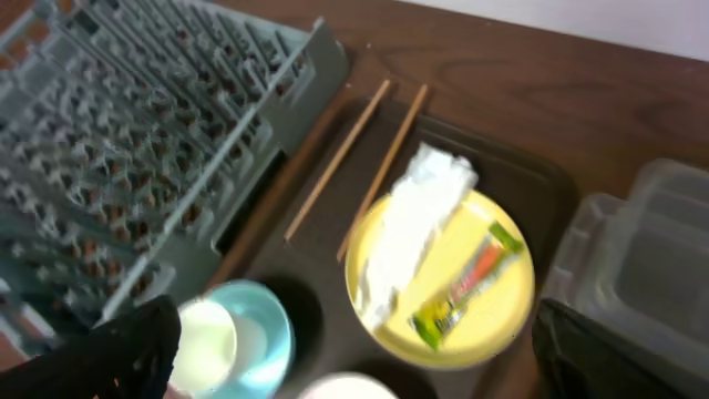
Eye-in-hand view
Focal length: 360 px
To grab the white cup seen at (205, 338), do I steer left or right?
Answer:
My answer: left.
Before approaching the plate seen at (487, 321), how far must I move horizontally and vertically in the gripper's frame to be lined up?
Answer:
It's 13.2 cm to the right and 18.3 cm down in the gripper's frame.
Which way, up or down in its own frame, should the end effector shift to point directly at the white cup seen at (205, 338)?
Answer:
Shift down.
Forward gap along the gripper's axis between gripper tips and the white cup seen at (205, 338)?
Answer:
It's 16.4 cm.
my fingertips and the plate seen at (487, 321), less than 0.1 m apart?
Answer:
no
